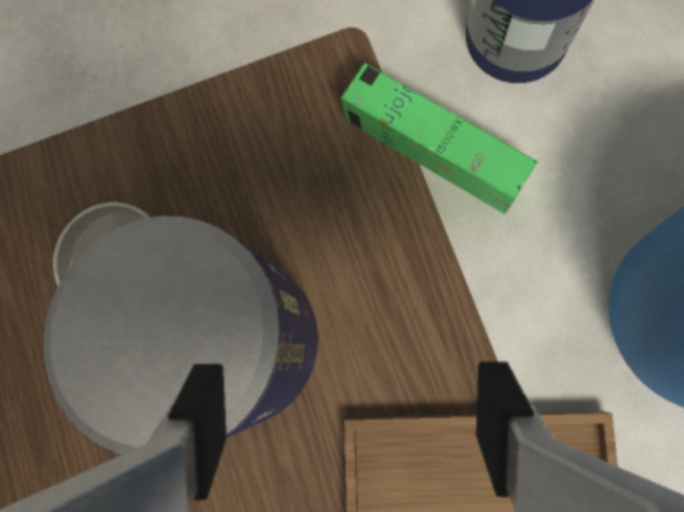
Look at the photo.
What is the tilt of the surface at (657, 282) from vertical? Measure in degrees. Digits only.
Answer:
2
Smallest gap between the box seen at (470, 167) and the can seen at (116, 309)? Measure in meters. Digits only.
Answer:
0.077
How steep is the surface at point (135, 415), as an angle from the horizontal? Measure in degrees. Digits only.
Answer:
0
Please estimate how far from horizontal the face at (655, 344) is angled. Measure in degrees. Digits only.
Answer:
87
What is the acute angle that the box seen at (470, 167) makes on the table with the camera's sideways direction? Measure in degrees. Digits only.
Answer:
33
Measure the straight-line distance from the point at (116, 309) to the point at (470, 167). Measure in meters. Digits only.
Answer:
0.154
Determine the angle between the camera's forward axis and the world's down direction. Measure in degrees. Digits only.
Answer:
9
